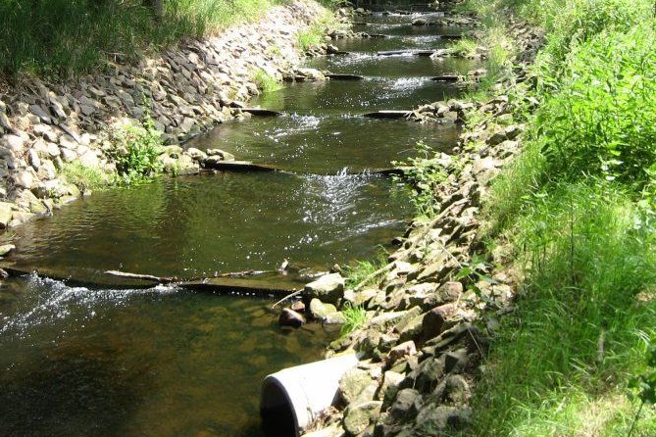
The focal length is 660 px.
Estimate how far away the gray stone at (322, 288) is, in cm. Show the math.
Opposite edges: (303, 288), (345, 288)
True size: about 33.9 cm
Size in pixels = 345 - 303 = 42 px
Depth = focal length * true size / size in pixels = 660 * 33.9 / 42 = 532.7 cm
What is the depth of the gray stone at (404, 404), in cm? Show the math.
Opposite edges: (391, 404), (422, 404)
True size: about 15.2 cm
Size in pixels = 422 - 391 = 31 px
Depth = focal length * true size / size in pixels = 660 * 15.2 / 31 = 323.6 cm
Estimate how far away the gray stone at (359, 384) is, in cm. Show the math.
Opposite edges: (339, 385), (379, 385)
True size: about 23.2 cm
Size in pixels = 379 - 339 = 40 px
Depth = focal length * true size / size in pixels = 660 * 23.2 / 40 = 382.8 cm
